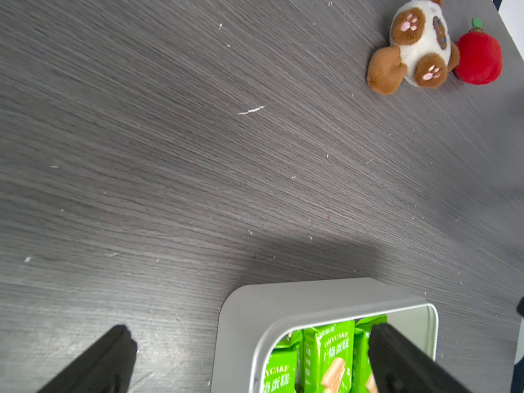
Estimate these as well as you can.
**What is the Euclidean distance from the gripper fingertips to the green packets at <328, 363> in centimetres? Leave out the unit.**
12.8

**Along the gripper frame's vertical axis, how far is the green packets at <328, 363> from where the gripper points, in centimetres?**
9.8 down

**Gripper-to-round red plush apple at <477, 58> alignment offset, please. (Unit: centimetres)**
28.6 to the right, then 9.2 up

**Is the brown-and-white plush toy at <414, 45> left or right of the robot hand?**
right

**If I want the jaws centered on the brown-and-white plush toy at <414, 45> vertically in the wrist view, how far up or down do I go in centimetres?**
10.1 up

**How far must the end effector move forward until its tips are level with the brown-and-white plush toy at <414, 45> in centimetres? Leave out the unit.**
21.1

